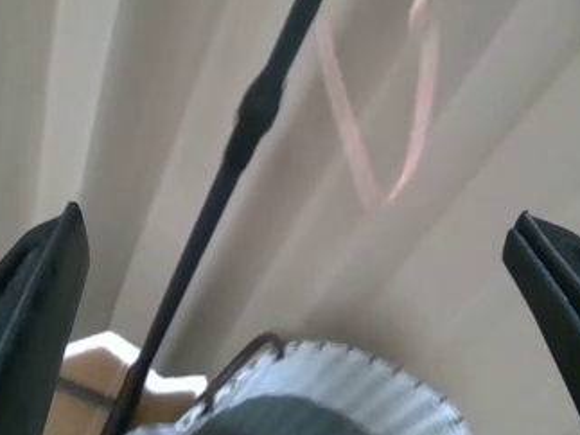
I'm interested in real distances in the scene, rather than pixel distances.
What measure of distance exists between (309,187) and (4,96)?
43.5 cm

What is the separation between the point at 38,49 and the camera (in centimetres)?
72.3

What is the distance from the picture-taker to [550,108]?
0.691m

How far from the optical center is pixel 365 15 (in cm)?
64.8

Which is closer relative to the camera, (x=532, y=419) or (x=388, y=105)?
(x=388, y=105)

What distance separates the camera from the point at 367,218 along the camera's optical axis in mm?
842

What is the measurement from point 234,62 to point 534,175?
0.399 meters

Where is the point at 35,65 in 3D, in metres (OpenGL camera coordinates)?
(-0.325, 0.193, -0.741)

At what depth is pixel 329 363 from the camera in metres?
0.850

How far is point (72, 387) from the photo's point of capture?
1.064m

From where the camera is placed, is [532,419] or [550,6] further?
[532,419]

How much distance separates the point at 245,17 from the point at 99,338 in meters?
0.734

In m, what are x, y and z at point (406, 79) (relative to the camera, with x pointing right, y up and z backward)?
(0.133, 0.156, -0.688)

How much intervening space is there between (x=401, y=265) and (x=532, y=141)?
0.267 metres

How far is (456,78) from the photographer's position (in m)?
0.680

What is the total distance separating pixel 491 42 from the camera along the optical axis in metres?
0.649

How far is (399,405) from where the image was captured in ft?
2.968

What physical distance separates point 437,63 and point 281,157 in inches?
9.16

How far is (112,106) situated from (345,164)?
325 millimetres

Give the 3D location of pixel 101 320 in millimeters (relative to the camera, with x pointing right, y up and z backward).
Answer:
(-379, -208, -1145)

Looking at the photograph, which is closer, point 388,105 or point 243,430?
point 388,105
